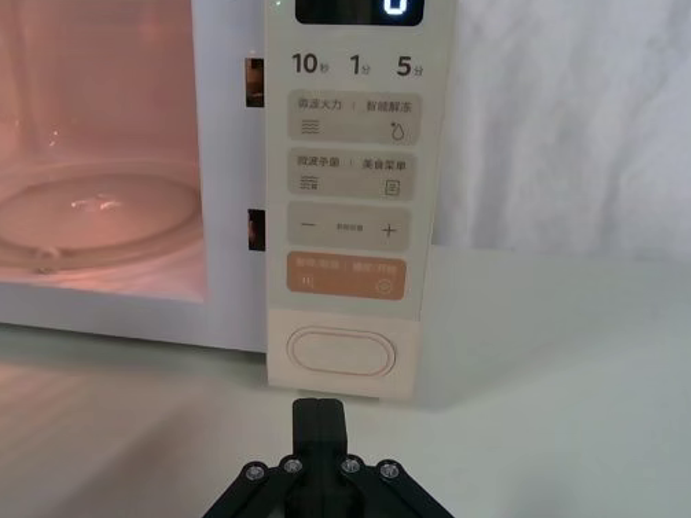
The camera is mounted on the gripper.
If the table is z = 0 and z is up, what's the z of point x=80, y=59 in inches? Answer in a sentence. Point x=80, y=59 is 5.8 inches above the table.
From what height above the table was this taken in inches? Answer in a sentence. The camera is 8.6 inches above the table.
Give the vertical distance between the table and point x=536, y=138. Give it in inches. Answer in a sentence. Relative to the table, the height of point x=536, y=138 is 3.5 inches.
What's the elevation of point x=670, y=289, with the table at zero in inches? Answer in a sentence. Point x=670, y=289 is 0.0 inches above the table.
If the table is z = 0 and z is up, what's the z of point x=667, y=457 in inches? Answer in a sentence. Point x=667, y=457 is 0.0 inches above the table.
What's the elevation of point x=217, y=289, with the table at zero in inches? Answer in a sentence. Relative to the table, the height of point x=217, y=289 is 2.8 inches.
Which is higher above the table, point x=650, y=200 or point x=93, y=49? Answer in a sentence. The one that's higher is point x=93, y=49.
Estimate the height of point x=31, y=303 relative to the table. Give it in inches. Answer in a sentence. Point x=31, y=303 is 1.6 inches above the table.
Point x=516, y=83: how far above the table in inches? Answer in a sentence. Point x=516, y=83 is 5.5 inches above the table.
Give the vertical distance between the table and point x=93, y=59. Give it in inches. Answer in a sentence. Point x=93, y=59 is 5.8 inches above the table.
